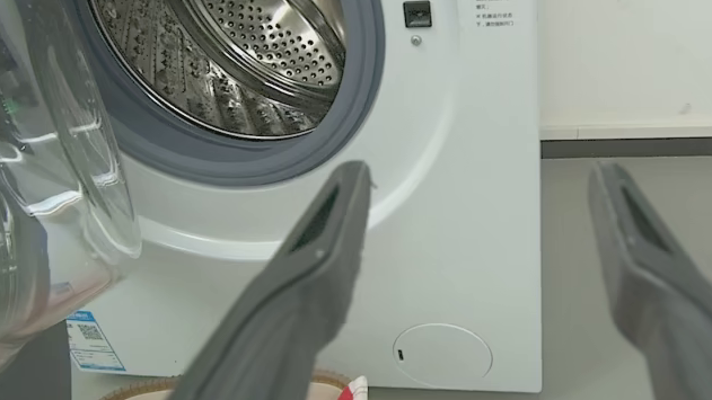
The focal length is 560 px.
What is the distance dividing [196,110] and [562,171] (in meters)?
0.680

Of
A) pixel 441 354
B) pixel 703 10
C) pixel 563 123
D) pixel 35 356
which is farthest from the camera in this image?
pixel 563 123

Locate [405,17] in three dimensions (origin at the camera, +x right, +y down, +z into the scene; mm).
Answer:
(39, -152, 454)

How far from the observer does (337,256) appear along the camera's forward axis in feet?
0.309

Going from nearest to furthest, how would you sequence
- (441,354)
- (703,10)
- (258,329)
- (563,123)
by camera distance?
(258,329), (441,354), (703,10), (563,123)

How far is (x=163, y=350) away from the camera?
30.47 inches

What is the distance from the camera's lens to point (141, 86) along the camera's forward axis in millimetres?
665

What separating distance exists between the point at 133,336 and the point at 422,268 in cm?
39.8

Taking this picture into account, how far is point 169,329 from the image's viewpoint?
742 millimetres

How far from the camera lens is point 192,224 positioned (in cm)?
65.2

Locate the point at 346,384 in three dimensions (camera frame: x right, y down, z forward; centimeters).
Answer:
(-0.7, 18.0, 57.6)

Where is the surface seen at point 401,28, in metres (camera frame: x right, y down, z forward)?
(0.036, -0.145, 0.464)

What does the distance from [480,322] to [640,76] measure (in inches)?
25.61

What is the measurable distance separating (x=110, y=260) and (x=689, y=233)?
84.6 centimetres

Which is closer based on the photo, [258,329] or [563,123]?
[258,329]

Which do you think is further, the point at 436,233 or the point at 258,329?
the point at 436,233

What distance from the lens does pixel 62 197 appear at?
337 mm

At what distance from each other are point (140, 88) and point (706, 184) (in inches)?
36.69

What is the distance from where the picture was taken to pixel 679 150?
3.345 feet

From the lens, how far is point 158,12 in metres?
0.883

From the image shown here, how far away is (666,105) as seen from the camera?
3.228 feet

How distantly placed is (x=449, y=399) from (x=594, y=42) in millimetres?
677

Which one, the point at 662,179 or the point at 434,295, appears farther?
the point at 662,179
